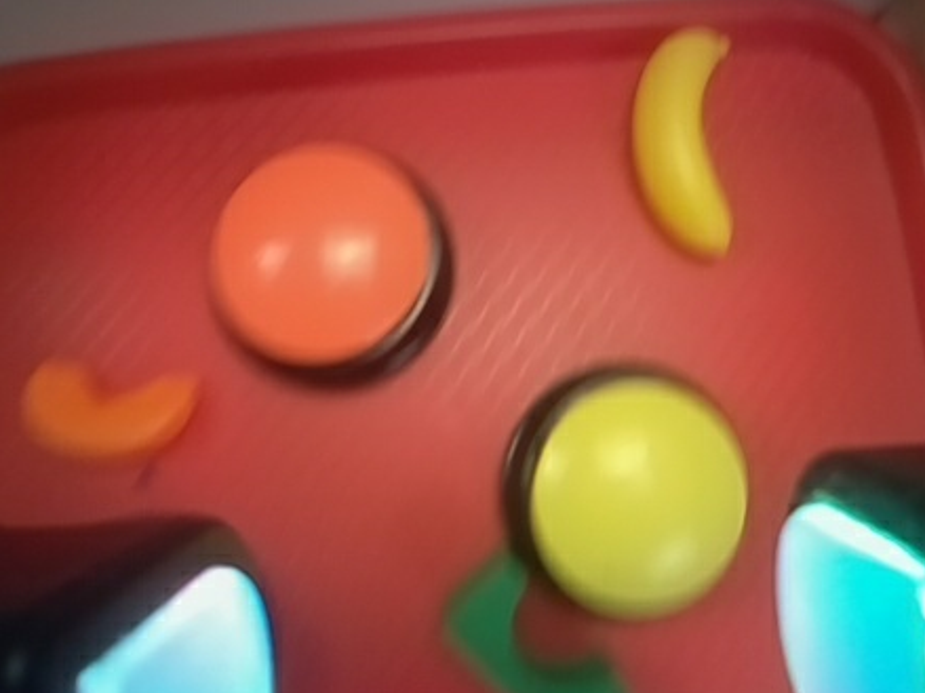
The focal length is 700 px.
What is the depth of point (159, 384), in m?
0.245
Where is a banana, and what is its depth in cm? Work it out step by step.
Location: (679, 144)
Endpoints: (678, 32), (683, 247)
Size in the image = sqrt((683 - 678)**2 + (247 - 32)**2) = 215 px
True size ~ 8.6 cm
Depth = focal length * true size / size in the image = 700 * 8.6 / 215 = 28.0 cm
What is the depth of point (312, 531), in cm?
24.6
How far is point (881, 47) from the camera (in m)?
0.280
